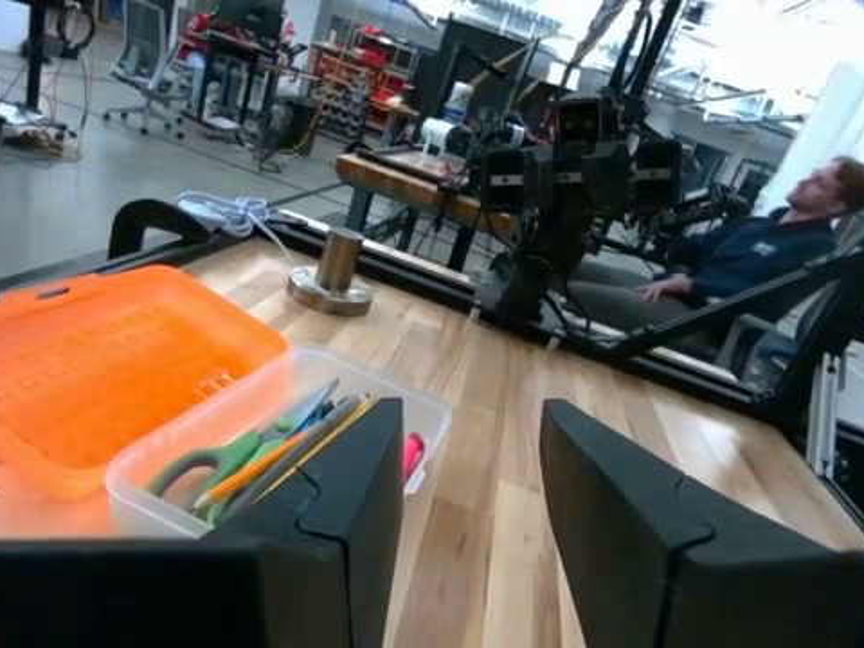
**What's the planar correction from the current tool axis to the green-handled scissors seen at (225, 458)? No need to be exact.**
13 centimeters left, 13 centimeters down

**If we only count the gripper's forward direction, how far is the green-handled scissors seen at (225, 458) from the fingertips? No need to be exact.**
19 centimeters

